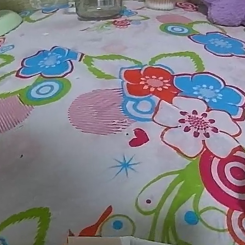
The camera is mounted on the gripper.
Tell me the distance between the camera and the surface at [192, 124]. In millimetres, please. No need to be exact.
~206 mm.
Tell me the distance from the viewpoint to the surface at [175, 213]. In millimetres, please. No need to be exact.
~146 mm.
Please report the distance between the lens and the surface at [238, 97]. In millimetres, please. No need to be exact.
~241 mm.
Less than 200 mm from the camera: is that where the surface at [244, 219] is? (yes/no)
Yes.
Work out how far the surface at [244, 219] is from the surface at [233, 115]. In millimetres, please. No need to be exact.
~102 mm.
Taking 200 mm as the threshold, is the surface at [135, 26] beyond it from the camera? (yes/no)
Yes.
